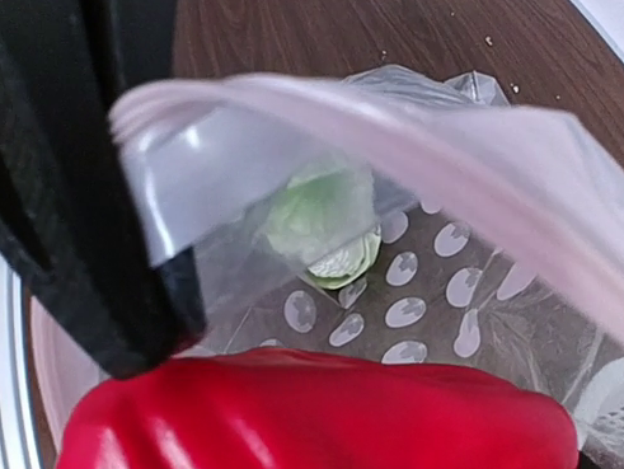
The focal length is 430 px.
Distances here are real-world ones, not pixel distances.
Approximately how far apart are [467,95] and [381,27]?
12.9cm

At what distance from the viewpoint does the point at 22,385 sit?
31.7cm

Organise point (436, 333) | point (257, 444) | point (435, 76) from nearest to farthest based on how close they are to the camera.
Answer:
point (257, 444) < point (436, 333) < point (435, 76)

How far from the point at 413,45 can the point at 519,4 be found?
0.171 m

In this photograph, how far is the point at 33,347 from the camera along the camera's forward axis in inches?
13.04

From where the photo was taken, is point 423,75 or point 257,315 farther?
point 423,75

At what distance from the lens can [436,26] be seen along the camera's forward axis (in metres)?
0.428

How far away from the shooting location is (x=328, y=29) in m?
0.439

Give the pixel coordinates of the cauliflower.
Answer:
[319,220]

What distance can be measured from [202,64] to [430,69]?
0.242 metres

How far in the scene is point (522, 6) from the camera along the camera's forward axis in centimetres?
43.6

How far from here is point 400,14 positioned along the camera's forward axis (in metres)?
0.440

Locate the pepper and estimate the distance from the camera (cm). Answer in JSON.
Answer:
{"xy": [319, 442], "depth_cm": 5.4}

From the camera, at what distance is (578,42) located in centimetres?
40.8

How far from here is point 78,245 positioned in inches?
1.47

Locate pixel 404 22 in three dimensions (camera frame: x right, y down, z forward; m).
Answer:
(0.100, -0.237, 0.434)

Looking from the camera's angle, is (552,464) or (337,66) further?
(337,66)

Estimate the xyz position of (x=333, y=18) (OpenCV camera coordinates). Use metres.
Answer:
(0.021, -0.244, 0.445)

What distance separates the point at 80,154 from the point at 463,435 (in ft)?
0.210
